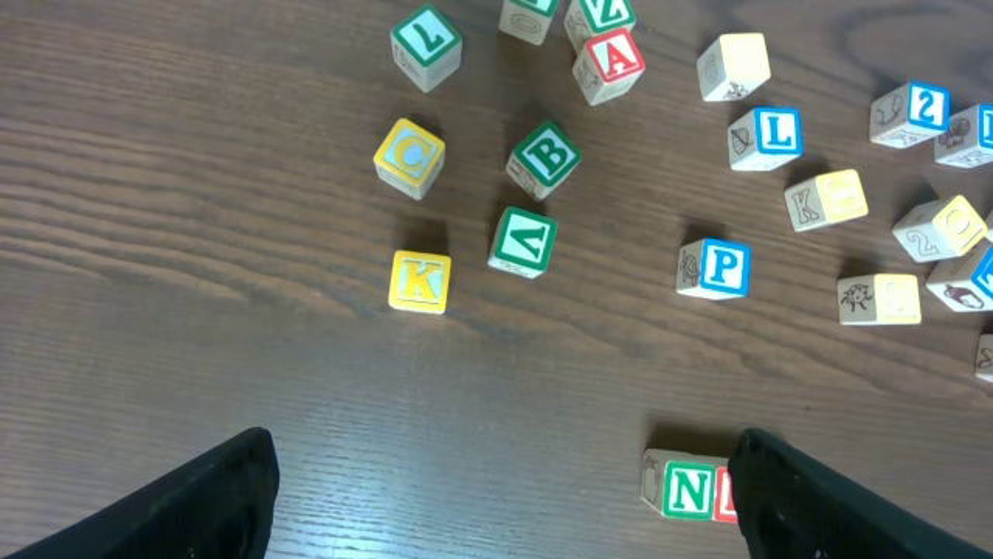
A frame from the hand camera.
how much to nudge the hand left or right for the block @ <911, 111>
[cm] Right by 26.5 cm
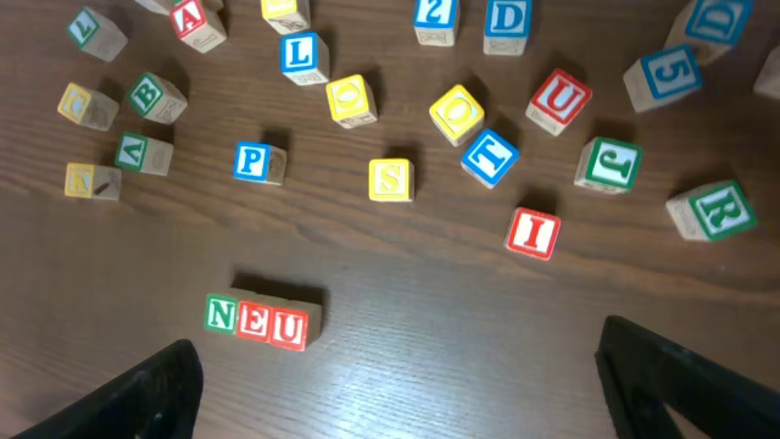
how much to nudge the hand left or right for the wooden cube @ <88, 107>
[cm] Left by 27.3 cm
